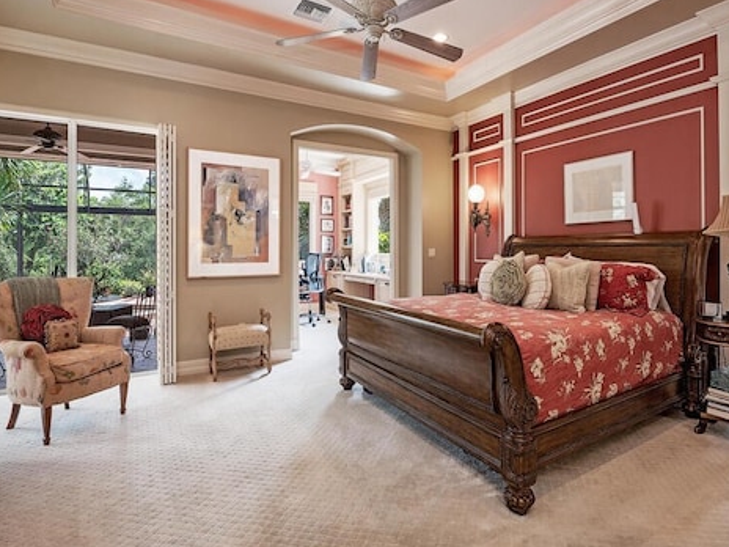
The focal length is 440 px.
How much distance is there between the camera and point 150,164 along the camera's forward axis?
467 cm

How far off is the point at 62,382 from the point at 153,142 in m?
2.56

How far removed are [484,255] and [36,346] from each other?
4.57m

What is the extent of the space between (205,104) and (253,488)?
369 cm

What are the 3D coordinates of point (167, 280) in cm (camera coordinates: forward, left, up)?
(446, 189, -5)

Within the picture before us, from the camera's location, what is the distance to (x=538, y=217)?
4.84 metres

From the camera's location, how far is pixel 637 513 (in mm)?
2100

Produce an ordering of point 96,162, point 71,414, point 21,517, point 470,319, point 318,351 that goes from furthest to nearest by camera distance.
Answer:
point 318,351 → point 96,162 → point 71,414 → point 470,319 → point 21,517

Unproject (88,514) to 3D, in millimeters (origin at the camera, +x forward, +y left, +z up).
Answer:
(2308, 1306, -1145)

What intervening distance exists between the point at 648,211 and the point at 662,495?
2.53 metres

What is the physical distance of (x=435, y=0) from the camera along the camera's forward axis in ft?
7.96

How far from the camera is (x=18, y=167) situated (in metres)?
4.19

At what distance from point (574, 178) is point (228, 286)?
3795mm

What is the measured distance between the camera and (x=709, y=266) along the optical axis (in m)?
3.38

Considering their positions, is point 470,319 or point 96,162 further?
point 96,162

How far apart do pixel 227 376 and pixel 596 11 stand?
4.68 metres

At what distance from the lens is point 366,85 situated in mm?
4774

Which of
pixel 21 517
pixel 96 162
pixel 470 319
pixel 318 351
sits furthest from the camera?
pixel 318 351

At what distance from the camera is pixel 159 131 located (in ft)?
14.3

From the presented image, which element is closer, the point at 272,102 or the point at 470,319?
the point at 470,319

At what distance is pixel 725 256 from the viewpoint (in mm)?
3377

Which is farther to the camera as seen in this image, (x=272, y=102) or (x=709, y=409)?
(x=272, y=102)

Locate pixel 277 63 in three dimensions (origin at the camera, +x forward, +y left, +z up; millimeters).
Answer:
(4263, 832, 2048)
